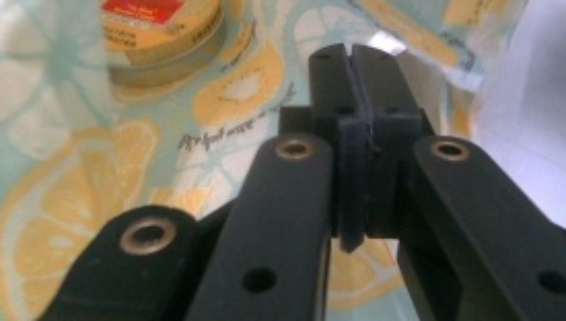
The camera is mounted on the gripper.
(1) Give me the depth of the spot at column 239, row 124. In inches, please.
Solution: 8.7 in
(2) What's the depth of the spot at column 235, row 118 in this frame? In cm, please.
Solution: 22.3 cm
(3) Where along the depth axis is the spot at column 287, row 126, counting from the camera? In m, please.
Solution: 0.102 m
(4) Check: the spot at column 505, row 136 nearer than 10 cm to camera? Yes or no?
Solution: no
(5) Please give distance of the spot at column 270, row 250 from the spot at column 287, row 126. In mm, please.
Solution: 46 mm
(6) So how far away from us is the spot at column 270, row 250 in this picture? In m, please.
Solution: 0.060 m
